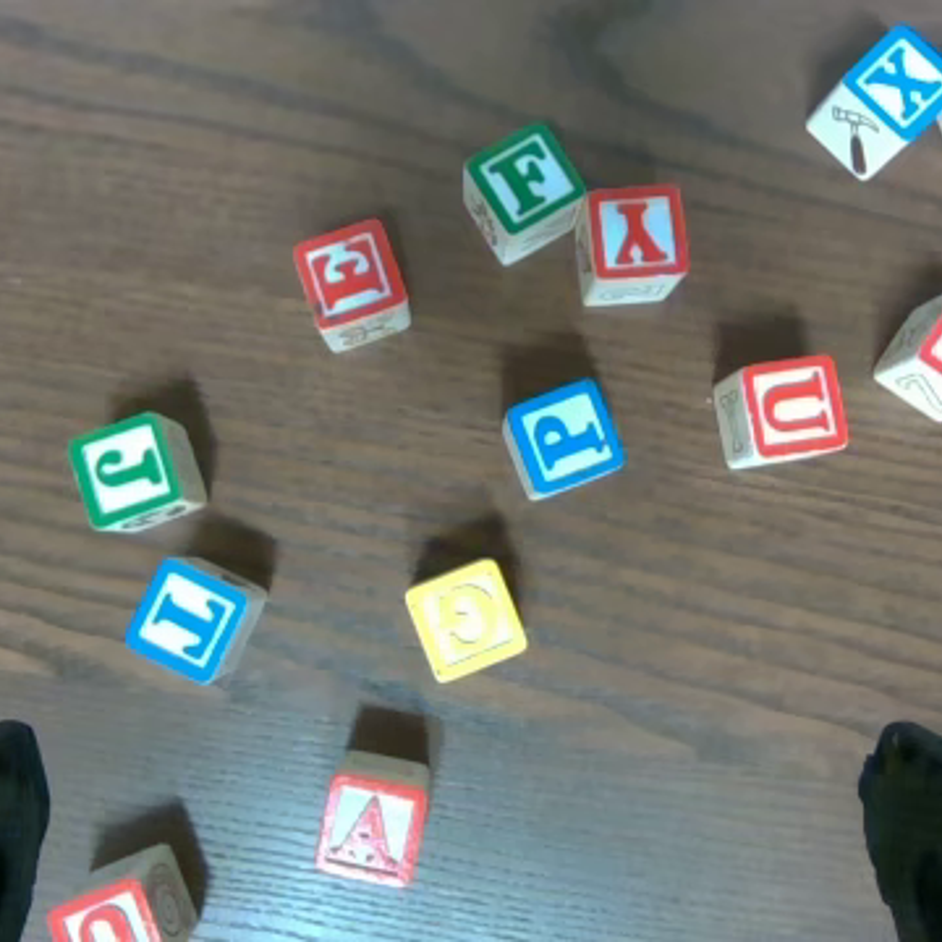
**Of the yellow cube at (459,603) and the green-lettered cube at (134,456), which is nearer to your fingertips? Answer in JSON.**
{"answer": "yellow cube"}

**how far to the red-lettered cube at (344,260) from the fingertips
I need it in cm. Answer in JSON.**
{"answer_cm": 20.6}

